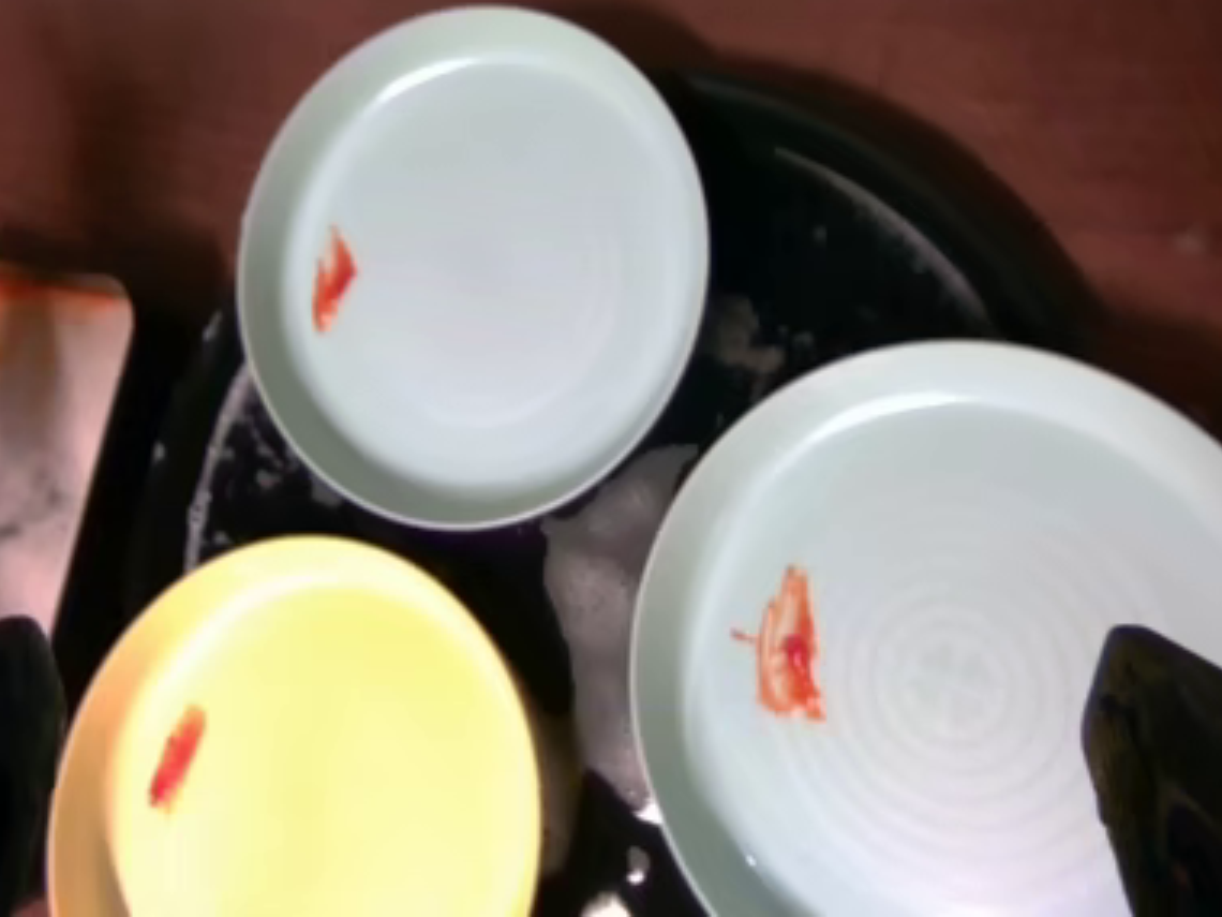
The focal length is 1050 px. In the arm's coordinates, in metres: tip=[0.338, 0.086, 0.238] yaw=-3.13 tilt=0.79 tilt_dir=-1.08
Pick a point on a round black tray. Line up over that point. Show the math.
Round black tray: at (879, 252)
Where the gripper would land: (906, 639)
Offset right in the image ≈ -0.001 m
Offset up in the image ≈ 0.120 m
Image right, in the arm's axes = (cos(yaw), sin(yaw)) = (cos(-3.13), sin(-3.13)) = (-1.000, -0.012)
Image up, in the arm's axes = (-sin(yaw), cos(yaw)) = (0.012, -1.000)
Move = offset right × image right + offset up × image up = -0.001 × (-1.000, -0.012) + 0.120 × (0.012, -1.000) = (0.002, -0.120) m
New position = tip + move = (0.338, 0.086) + (0.002, -0.120) = (0.340, -0.034) m
Distance to move = √(0.002² + (-0.120)²) = 0.120 m
Already lined up (within 0.02 m)? 0.120 ≥ 0.02, so no
